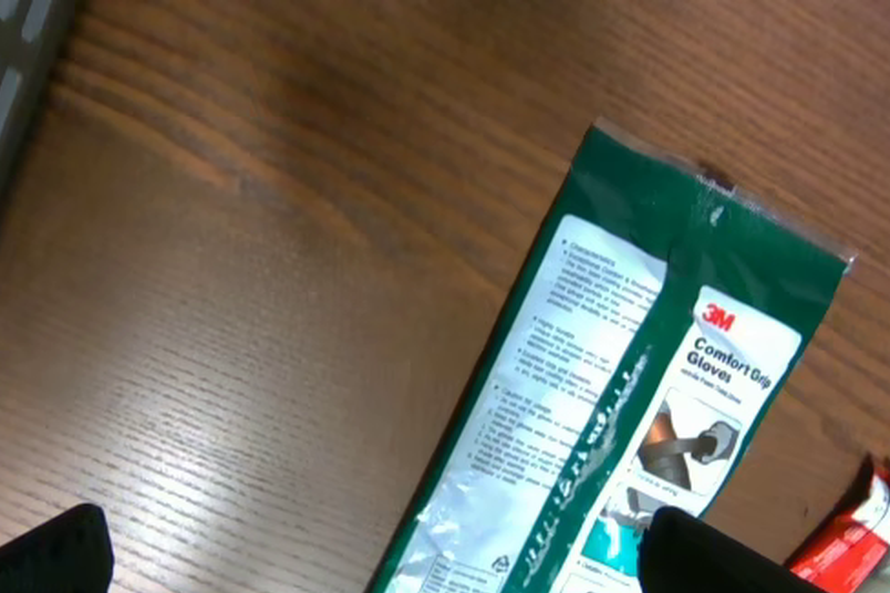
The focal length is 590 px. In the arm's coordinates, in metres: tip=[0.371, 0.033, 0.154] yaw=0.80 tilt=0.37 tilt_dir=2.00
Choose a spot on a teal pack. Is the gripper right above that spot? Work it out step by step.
Teal pack: pixel (672, 292)
Spot straight below the gripper: (315, 367)
Gap right in the image ≈ 0.153 m
Gap up in the image ≈ 0.033 m
Image right, in the arm's axes = (cos(yaw), sin(yaw)) = (cos(0.80), sin(0.80)) = (0.697, 0.717)
Image up, in the arm's axes = (-sin(yaw), cos(yaw)) = (-0.717, 0.697)
Move = gap right × image right + gap up × image up = 0.153 × (0.697, 0.717) + 0.033 × (-0.717, 0.697) = (0.083, 0.133) m
New position = tip + move = (0.371, 0.033) + (0.083, 0.133) = (0.454, 0.166) m
Distance to move = √(0.083² + 0.133²) = 0.157 m
Lined up (within 0.02 m)? 0.157 ≥ 0.02, so no
